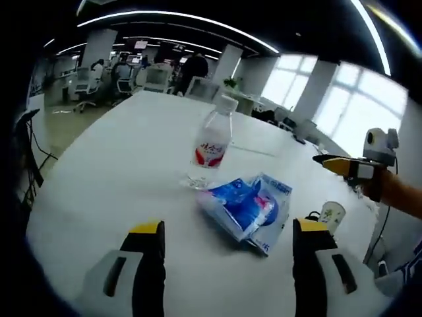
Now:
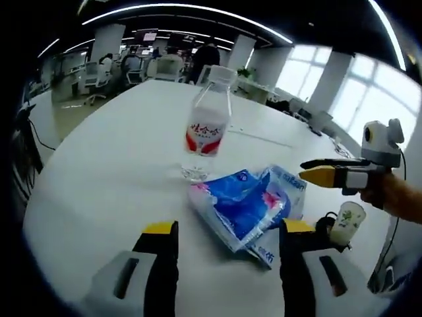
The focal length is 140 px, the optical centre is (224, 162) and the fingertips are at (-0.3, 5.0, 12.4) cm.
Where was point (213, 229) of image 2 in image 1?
[222, 225]
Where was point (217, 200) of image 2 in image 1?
[226, 201]
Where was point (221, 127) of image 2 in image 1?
[225, 145]
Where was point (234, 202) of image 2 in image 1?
[236, 203]
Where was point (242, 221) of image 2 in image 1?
[242, 218]
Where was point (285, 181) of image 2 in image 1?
[273, 187]
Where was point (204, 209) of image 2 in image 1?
[213, 210]
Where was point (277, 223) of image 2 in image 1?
[269, 221]
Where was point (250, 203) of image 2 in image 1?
[246, 205]
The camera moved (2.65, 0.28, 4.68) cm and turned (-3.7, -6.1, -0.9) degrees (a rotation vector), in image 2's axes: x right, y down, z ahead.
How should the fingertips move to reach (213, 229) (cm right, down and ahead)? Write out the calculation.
Match in image 1: (222, 225)
Lens distortion: small
With the camera's turn undone = (222, 225) rotated by (3.7, 6.1, 0.9) degrees = (236, 215)
Shift in x = 236 - 213 = 23 px
Pixels from centre = 236 - 224 = 12 px
Depth = (focal length · move right - pixels from centre · move ahead) / shift = (140 · 2.65 - 12 · 4.68) / 23 = (371 - 56.16) / 23 = 314.84 / 23 = 13.7 cm
Right of the camera ≈ -1.2 cm
Down from the camera ≈ 7.2 cm
Offset = (right, down, depth) - fingertips = (-1.2, 7.2, 13.7) - (-0.3, 5.0, 12.4) = (-0.9, 2.2, 1.3) cm
Between the fingers? no
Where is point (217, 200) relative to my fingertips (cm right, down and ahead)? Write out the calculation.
Match in image 1: (226, 201)
Lens distortion: small
With the camera's turn undone = (226, 201) rotated by (3.7, 6.1, 0.9) degrees = (240, 192)
Shift in x = 240 - 217 = 23 px
Pixels from centre = 240 - 224 = 16 px
Depth = (focal length · move right - pixels from centre · move ahead) / shift = (140 · 2.65 - 16 · 4.68) / 23 = (371 - 74.88) / 23 = 296.12 / 23 = 12.9 cm
Right of the camera = (x - centre x) · depth / focal length = (217 - 224) · 12.9 / 140 = -0.6 cm
Down from the camera = (y - centre y) · depth / focal length = (200 - 162) · 12.9 / 140 = 3.5 cm
Offset = (right, down, depth) - fingertips = (-0.6, 3.5, 12.9) - (-0.3, 5.0, 12.4) = (-0.3, -1.5, 0.5) cm
Between the fingers? maybe
